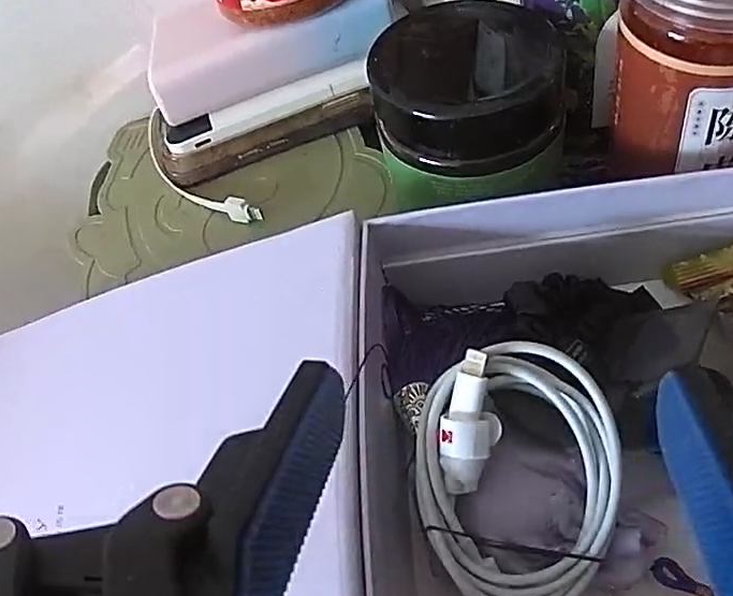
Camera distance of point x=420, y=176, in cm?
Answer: 23.5cm
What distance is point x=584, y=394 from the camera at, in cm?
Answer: 17.5cm
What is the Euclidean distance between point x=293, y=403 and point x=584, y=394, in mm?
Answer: 96mm
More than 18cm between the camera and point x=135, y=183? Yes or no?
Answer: Yes
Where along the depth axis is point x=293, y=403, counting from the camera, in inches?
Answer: 4.4in
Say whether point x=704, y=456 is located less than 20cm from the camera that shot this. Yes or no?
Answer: Yes
